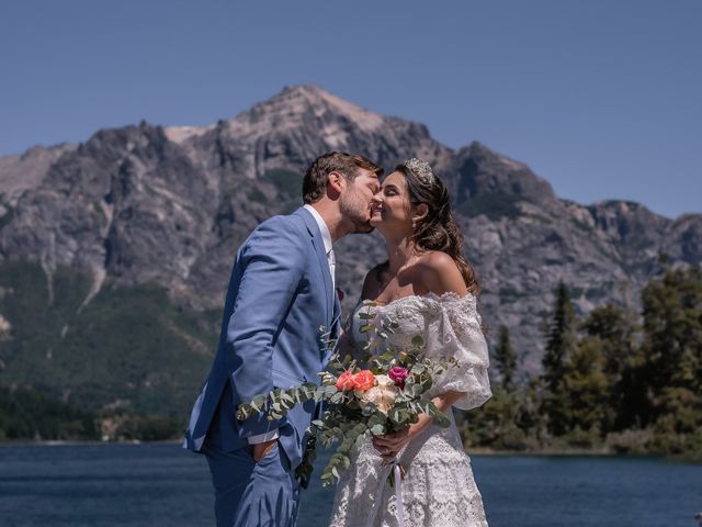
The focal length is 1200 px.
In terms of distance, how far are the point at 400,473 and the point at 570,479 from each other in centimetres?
5371

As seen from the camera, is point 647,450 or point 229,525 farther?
point 647,450

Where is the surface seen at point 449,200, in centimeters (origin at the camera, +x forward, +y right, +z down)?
(576, 47, -30)

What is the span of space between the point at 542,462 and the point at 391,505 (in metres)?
70.9

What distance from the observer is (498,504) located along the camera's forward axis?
45.6m

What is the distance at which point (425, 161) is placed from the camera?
5832 mm

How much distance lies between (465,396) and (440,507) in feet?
1.76

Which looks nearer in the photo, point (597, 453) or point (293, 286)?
point (293, 286)

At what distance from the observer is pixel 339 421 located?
17.2 ft

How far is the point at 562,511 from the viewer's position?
4188cm

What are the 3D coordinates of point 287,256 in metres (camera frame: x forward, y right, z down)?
(5.31, -0.28, -0.03)

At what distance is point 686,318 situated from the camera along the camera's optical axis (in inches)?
2694

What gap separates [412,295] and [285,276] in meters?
0.73

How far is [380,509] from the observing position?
555cm

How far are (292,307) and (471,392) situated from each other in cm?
96

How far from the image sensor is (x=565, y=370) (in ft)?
260

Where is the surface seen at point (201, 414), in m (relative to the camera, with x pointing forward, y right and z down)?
(5.32, -0.66, 0.67)

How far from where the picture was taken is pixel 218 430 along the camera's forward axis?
208 inches

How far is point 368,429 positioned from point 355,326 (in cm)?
71

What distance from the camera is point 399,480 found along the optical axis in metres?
5.50
